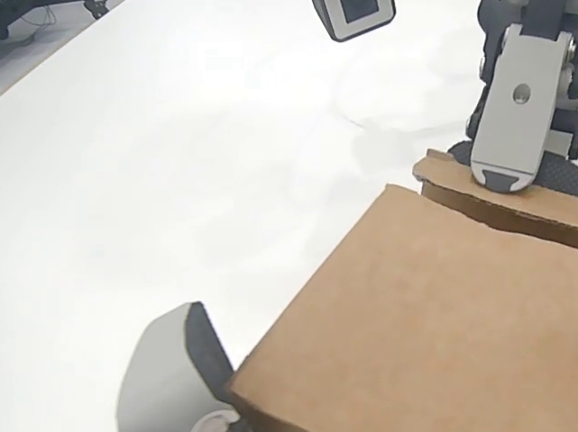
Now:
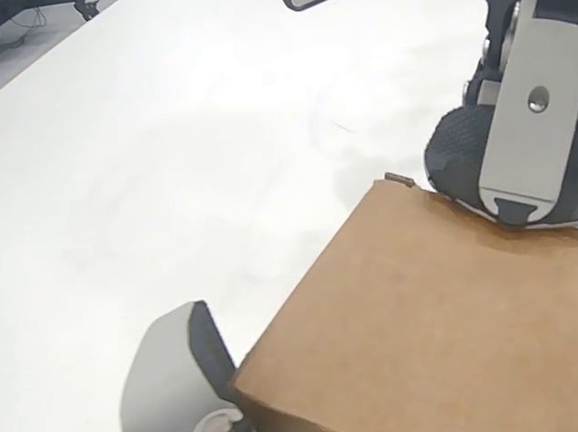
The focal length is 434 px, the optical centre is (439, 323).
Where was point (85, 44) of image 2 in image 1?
[94, 42]
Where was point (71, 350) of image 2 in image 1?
[80, 343]
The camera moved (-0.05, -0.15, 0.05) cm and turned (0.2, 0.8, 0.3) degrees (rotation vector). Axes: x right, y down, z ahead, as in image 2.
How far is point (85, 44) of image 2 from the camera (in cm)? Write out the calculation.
In image 1: (94, 42)
Lens distortion: too large to triangulate
Estimated depth ~ 35.4 cm
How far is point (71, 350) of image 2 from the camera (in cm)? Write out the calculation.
In image 1: (80, 343)
Lens distortion: too large to triangulate
Estimated depth ~ 18.8 cm
